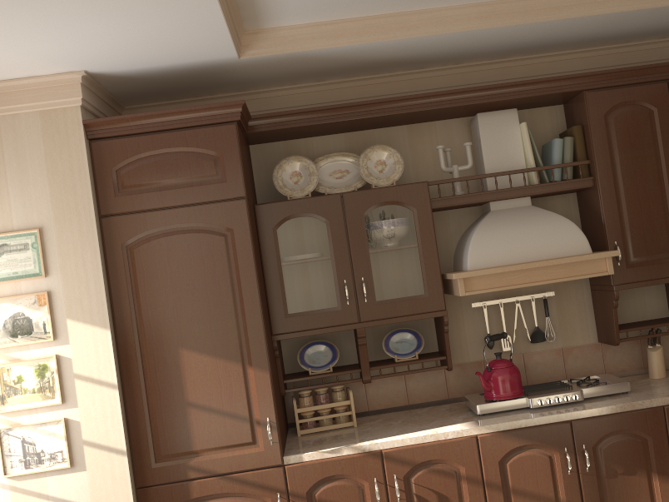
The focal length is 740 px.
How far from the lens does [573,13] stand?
3.15 metres

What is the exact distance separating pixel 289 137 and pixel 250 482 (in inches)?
63.7

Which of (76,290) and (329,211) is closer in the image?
(76,290)

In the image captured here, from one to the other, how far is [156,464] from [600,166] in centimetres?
237

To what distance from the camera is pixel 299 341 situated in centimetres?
365

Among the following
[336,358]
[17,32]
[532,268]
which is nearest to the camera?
[17,32]

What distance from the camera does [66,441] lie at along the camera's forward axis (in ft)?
9.76

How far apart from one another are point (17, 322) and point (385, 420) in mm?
1658

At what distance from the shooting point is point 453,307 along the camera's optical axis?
3.68m

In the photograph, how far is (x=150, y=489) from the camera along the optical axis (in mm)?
3020

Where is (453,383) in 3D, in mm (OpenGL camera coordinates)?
(591, -659, -3656)

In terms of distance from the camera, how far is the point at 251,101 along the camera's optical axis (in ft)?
12.0

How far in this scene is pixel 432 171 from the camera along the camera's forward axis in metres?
3.70

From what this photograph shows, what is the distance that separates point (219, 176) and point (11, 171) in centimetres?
83

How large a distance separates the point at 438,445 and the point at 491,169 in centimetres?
133

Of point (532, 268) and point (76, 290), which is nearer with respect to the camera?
point (76, 290)

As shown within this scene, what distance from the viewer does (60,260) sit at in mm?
3005

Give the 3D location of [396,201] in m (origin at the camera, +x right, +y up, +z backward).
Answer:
(0.29, 0.23, -3.38)

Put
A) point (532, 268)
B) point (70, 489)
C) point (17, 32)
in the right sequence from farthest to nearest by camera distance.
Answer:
1. point (532, 268)
2. point (70, 489)
3. point (17, 32)

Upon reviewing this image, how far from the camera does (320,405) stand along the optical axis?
11.2 feet

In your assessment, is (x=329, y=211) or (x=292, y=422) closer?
(x=329, y=211)

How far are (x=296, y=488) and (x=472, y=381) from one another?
110 centimetres

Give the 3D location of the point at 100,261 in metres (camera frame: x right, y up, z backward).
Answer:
(-0.94, -0.04, -3.01)
